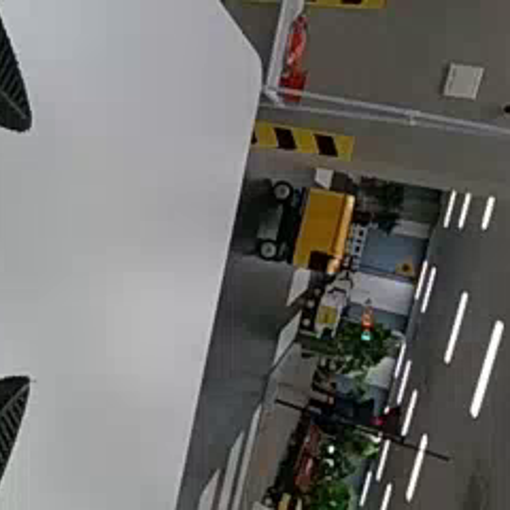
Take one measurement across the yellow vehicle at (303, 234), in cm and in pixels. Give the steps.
Physical size: about 69.9 cm
Edge pixels: (297, 264), (314, 187)
Apparent size = sqrt((314 - 297)^2 + (264 - 187)^2) = 79 px
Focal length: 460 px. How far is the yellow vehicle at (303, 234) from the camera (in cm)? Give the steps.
Depth = focal length * physical size / apparent size = 460 * 69.9 / 79 = 407.0 cm
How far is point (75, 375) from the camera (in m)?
0.33
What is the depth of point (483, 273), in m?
7.22
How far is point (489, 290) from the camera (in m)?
6.64
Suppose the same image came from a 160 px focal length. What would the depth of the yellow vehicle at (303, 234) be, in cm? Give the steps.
Depth = focal length * physical size / apparent size = 160 * 69.9 / 79 = 141.6 cm
